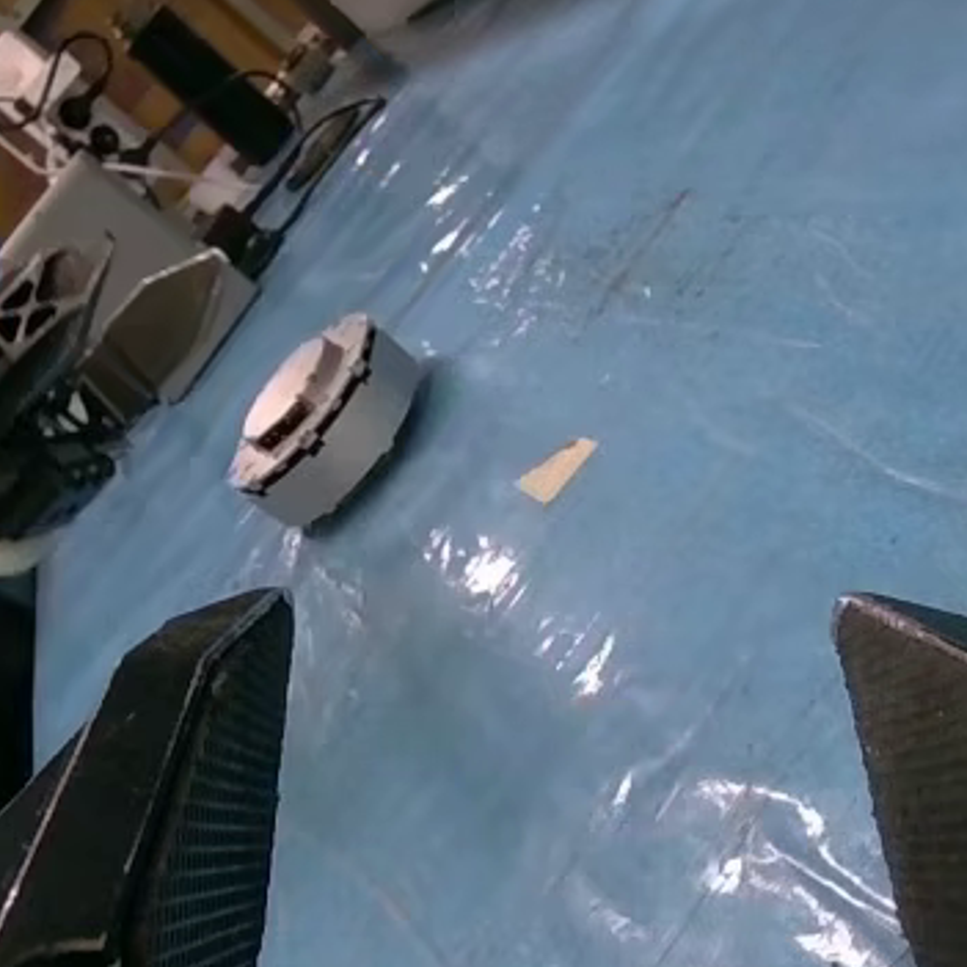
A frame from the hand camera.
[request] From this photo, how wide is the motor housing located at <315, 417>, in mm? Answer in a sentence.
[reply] The width across the motor housing located at <315, 417> works out to 87 millimetres.
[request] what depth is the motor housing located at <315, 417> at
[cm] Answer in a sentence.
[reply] The z-distance from the camera to the motor housing located at <315, 417> is 42.6 centimetres.
